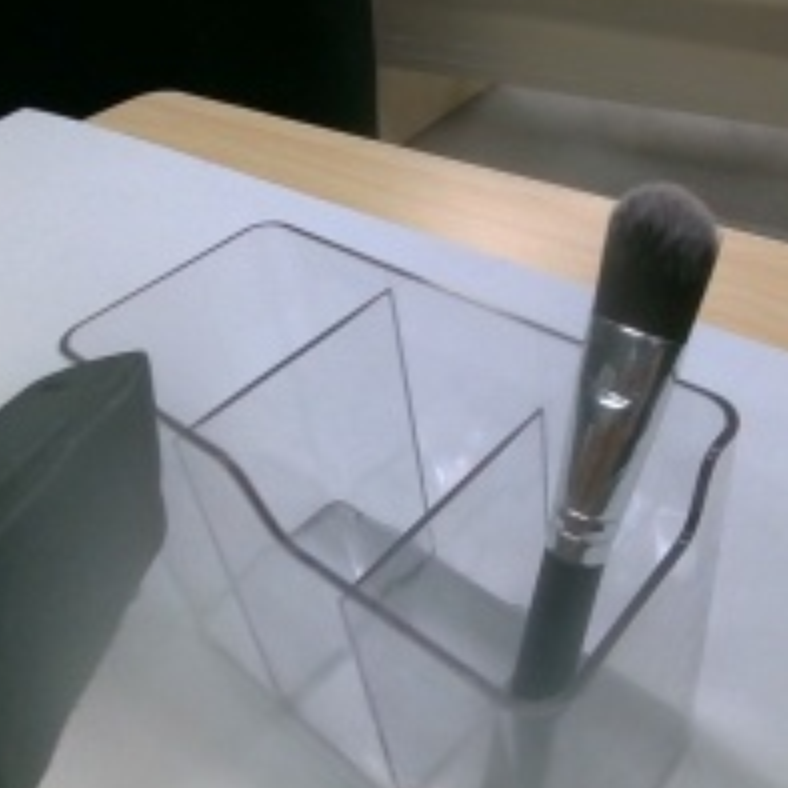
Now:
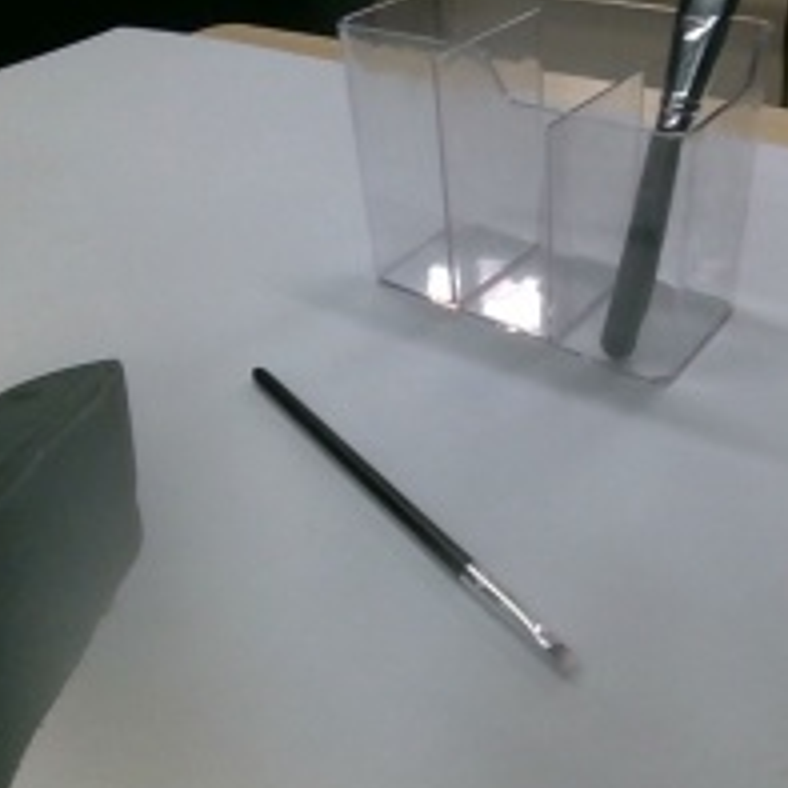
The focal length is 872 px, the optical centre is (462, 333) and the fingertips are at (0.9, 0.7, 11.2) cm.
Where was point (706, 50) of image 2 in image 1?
[624, 447]
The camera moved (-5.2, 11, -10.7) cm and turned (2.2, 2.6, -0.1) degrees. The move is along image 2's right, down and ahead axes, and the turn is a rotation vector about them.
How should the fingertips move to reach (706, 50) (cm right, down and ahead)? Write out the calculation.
Same point in image 1: (624, 447)
Lens distortion: small
Corrected for the turn = (624, 447) rotated by (-2.2, -2.6, 0.1) degrees = (584, 481)
Shift in y = 481 − 50 = 431 px
Pixels from centre = 481 − 333 = 148 px
Depth = (focal length × move down − pixels from centre × move ahead) ÷ shift = (872 × 11 − 148 × (-10.7)) ÷ 431 = (9592 − (-1583.6)) ÷ 431 = 11175.6 ÷ 431 = 25.9 cm
Right of the camera = (x − centre x) × depth ÷ focal length = (706 − 462) × 25.9 ÷ 872 = 7.2 cm
Down from the camera = (y − centre y) × depth ÷ focal length = (50 − 333) × 25.9 ÷ 872 = -8.4 cm
From the fingertips = (right, down, depth) − fingertips = (7.2, -8.4, 25.9) − (0.9, 0.7, 11.2) = (6.3, -9.1, 14.7) cm
Between the fingers? no
